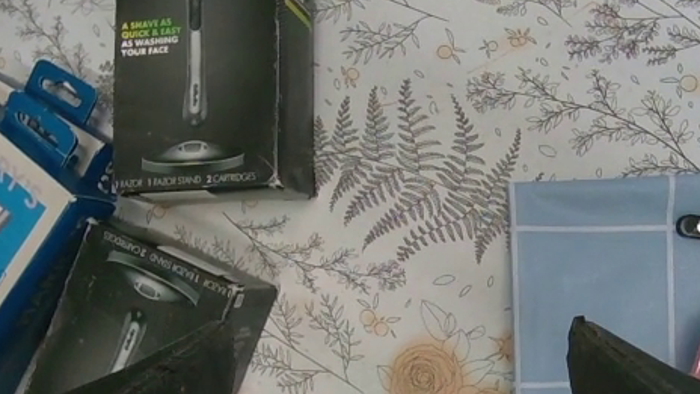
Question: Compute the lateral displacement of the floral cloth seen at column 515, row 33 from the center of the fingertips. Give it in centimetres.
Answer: right by 6.2

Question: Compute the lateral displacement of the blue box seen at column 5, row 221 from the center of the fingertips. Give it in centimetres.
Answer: left by 21.4

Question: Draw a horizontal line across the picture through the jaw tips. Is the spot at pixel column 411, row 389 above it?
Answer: no

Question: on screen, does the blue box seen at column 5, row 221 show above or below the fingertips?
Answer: above

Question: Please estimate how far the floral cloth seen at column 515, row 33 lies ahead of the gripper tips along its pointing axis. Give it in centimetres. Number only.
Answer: 23.2

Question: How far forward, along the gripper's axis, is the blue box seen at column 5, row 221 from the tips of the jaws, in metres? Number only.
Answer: 0.135

